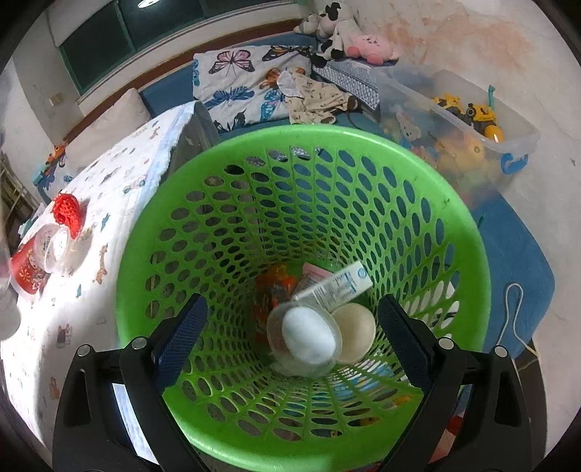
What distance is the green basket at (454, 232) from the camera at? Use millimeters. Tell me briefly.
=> About 137 millimeters.
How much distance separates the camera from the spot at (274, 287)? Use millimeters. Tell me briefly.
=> 342 millimeters from the camera.
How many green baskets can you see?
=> There is one green basket.
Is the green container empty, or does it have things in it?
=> It has things in it
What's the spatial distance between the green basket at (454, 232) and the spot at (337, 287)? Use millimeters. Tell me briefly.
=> Straight line: 175 millimeters.
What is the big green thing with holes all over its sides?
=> It is a plastic basket.
